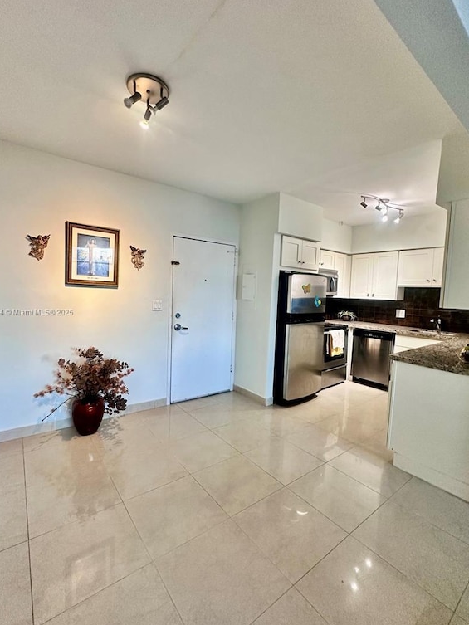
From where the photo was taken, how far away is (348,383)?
14.8 feet

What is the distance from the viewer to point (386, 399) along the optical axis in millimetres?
3801

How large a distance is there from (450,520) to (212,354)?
2.65 meters

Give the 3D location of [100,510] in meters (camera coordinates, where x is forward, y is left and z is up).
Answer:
(1.73, 0.83, -1.22)

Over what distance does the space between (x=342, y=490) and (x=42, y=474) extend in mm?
2161

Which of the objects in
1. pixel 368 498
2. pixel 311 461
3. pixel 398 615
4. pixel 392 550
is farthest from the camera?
pixel 311 461

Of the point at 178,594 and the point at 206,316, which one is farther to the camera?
the point at 206,316

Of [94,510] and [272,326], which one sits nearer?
[94,510]

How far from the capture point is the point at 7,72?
1.54 meters

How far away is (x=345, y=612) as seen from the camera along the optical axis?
48.6 inches

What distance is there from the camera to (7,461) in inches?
85.4

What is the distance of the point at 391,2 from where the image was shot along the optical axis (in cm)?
82

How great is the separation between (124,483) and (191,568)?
0.82 meters

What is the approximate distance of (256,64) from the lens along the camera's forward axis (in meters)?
1.43

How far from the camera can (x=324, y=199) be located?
3.49 meters

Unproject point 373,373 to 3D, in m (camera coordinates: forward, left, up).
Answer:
(4.27, -2.08, -0.91)

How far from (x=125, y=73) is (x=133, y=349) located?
2.38 meters

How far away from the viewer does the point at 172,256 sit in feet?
10.7

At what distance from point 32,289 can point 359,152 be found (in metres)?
3.00

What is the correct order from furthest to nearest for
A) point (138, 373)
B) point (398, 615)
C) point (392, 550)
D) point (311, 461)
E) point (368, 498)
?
point (138, 373) → point (311, 461) → point (368, 498) → point (392, 550) → point (398, 615)

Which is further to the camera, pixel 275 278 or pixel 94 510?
pixel 275 278

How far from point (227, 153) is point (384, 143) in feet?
3.97

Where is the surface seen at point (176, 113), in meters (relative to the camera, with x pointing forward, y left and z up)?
(1.85, 0.38, 1.30)
